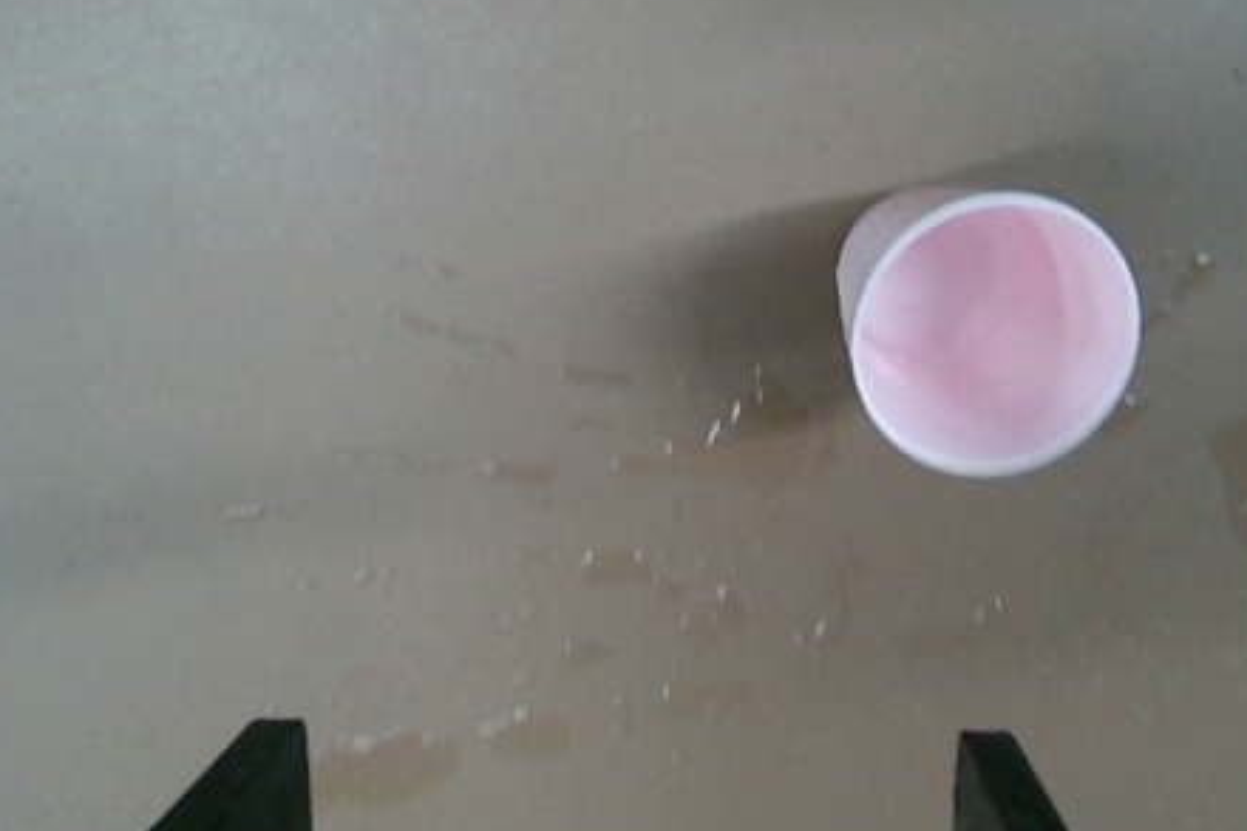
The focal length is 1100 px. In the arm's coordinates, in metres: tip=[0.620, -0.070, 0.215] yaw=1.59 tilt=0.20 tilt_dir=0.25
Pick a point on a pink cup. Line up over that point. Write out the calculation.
Pink cup: pixel (987, 304)
Going straight down, the gripper lands at: (642, 378)
Offset right in the image ≈ 0.116 m
Offset up in the image ≈ 0.025 m
Image right, in the arm's axes = (cos(yaw), sin(yaw)) = (cos(1.59), sin(1.59)) = (-0.019, 1.000)
Image up, in the arm's axes = (-sin(yaw), cos(yaw)) = (-1.000, -0.019)
Move = offset right · image right + offset up · image up = 0.116 · (-0.019, 1.000) + 0.025 · (-1.000, -0.019) = (-0.027, 0.116) m
Target = tip + move = (0.620, -0.070) + (-0.027, 0.116) = (0.593, 0.046) m
Length of the move = √((-0.027)² + 0.116²) = 0.119 m
Already lined up (within 0.02 m)? 0.119 ≥ 0.02, so no
